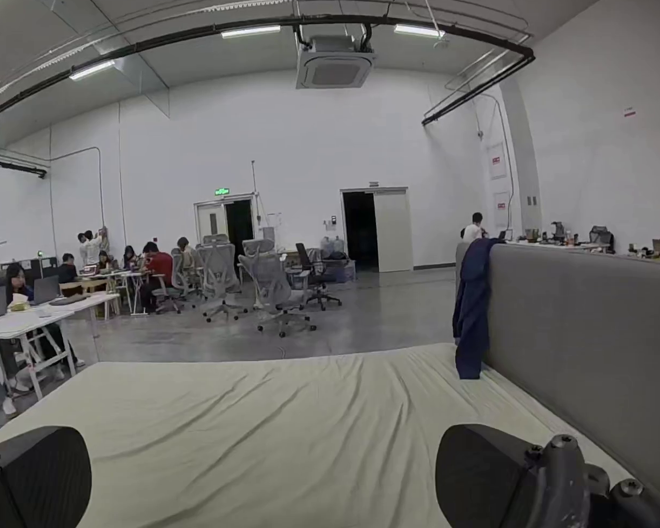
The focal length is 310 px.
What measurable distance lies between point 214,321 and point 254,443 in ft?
11.461

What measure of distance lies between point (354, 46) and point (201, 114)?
499.5 centimetres

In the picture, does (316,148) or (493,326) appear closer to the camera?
(493,326)

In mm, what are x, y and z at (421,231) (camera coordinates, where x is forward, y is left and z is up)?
(7761, -2376, 833)

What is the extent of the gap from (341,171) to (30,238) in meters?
9.337

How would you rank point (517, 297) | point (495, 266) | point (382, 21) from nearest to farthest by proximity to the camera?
1. point (517, 297)
2. point (495, 266)
3. point (382, 21)

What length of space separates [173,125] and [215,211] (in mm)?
2603

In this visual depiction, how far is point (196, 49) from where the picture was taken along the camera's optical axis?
5.156m

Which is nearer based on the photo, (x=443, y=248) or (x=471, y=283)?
(x=471, y=283)

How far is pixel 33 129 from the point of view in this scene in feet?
18.266

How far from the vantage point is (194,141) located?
675.7 centimetres

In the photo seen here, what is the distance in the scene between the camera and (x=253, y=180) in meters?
7.057

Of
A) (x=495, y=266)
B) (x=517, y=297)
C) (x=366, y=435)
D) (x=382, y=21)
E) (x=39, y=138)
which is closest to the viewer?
(x=366, y=435)

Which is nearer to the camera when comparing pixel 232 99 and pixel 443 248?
pixel 232 99

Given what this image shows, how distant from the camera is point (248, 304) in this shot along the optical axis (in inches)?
184.16

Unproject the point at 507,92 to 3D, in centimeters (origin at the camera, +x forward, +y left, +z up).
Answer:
(638.9, -477.2, 431.0)

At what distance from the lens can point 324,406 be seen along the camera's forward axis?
3.272ft

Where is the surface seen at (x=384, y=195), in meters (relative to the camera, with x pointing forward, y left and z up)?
(7.550, -1.399, 1.683)

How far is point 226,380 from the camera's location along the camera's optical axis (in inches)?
47.36

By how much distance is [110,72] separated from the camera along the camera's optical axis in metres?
4.838

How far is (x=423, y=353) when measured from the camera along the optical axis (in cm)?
142.3

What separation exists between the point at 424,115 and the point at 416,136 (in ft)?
2.311

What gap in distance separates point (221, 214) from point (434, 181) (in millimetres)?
5505
